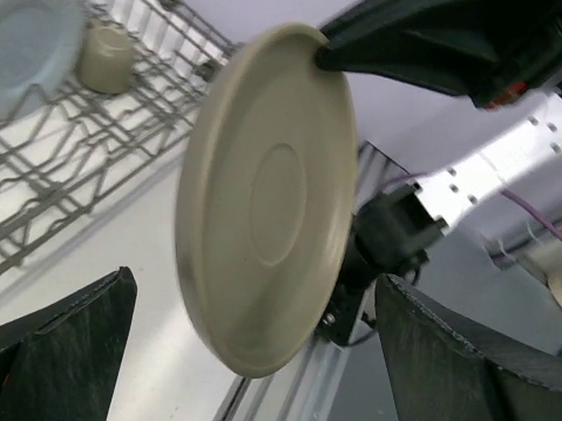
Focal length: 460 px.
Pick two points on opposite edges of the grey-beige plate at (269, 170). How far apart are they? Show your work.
Physical size ~ 12.9 cm
Opposite edges: (241, 374), (289, 25)
Size in the image = sqrt((289 - 241)**2 + (374 - 25)**2) = 352 px
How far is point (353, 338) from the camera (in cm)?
54.0
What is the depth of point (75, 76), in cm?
53.8
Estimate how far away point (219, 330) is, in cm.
16.1
